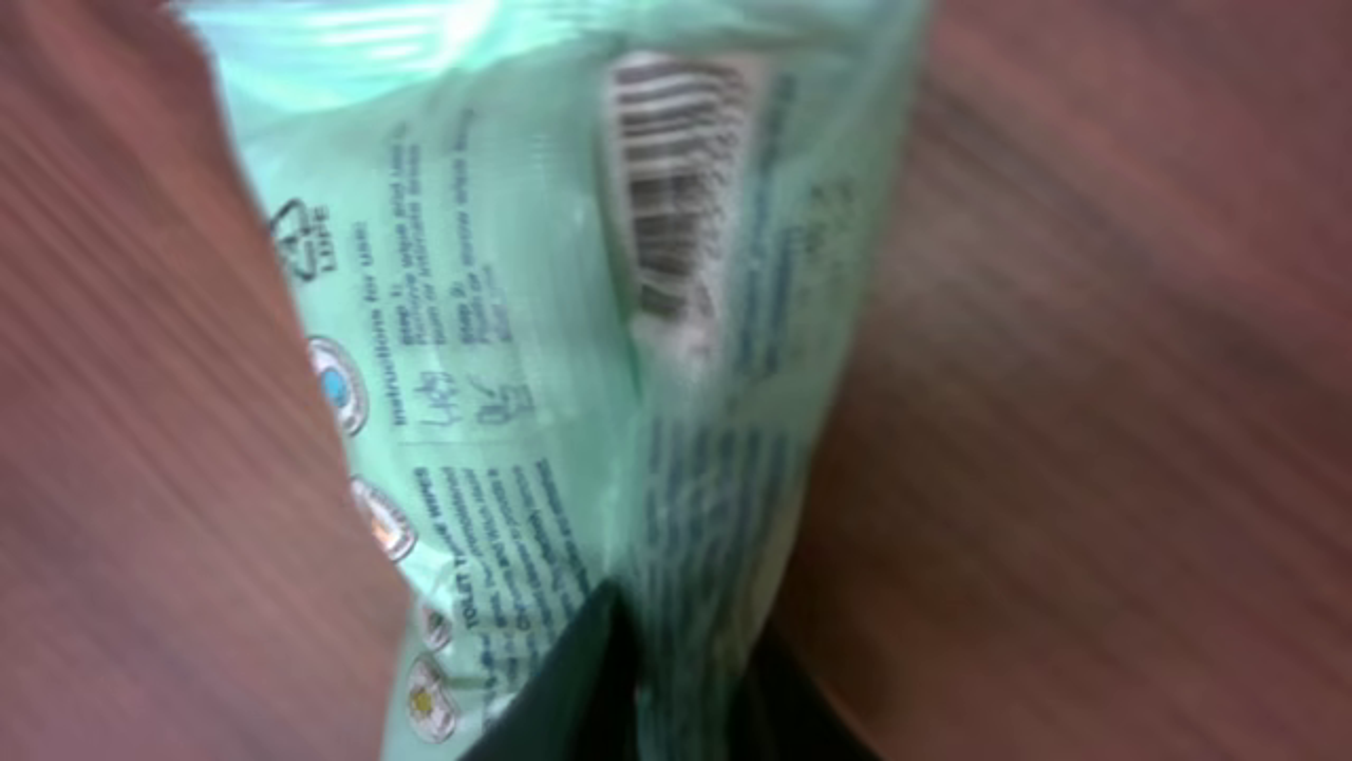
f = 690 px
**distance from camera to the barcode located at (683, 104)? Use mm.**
100 millimetres

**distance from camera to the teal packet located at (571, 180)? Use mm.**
96 millimetres

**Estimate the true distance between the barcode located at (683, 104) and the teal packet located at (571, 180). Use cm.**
2.0 centimetres

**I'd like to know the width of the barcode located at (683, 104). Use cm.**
1.7 centimetres

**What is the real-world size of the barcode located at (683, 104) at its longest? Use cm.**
3.9 centimetres

